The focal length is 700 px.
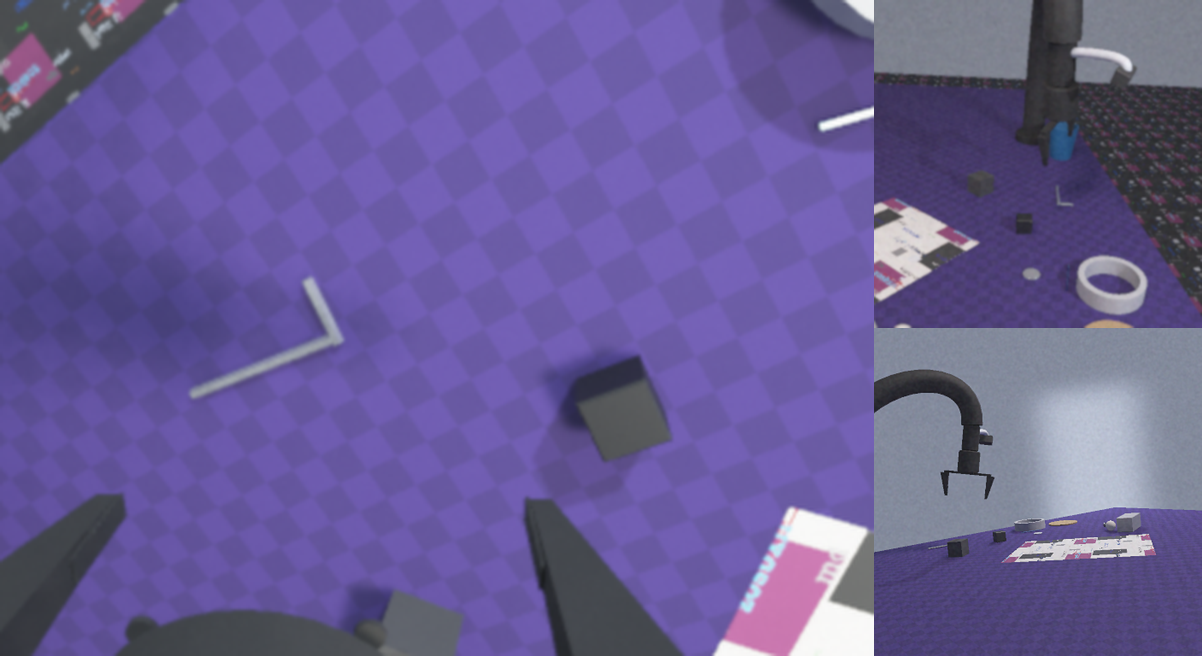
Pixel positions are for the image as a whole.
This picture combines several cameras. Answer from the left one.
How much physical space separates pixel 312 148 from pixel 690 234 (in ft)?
0.466

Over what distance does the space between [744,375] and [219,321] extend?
0.696 feet

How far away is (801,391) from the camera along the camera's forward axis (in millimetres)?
264

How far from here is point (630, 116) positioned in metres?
0.244

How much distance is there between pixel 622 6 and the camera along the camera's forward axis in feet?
0.768

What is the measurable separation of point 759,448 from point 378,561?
0.172 m

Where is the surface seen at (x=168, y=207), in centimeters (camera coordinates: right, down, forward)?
(-11.0, -4.9, 28.7)

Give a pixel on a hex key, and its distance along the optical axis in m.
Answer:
(281, 357), 0.295 m

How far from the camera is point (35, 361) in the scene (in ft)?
1.065

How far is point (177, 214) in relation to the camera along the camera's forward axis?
0.941 feet

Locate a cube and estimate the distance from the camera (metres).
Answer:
(622,409), 0.251 metres

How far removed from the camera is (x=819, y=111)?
0.234m

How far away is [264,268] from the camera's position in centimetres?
28.8

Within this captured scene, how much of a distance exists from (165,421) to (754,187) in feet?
0.863

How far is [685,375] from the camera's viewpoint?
0.886 feet

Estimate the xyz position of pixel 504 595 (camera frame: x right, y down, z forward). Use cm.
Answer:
(3.1, 12.3, 31.9)
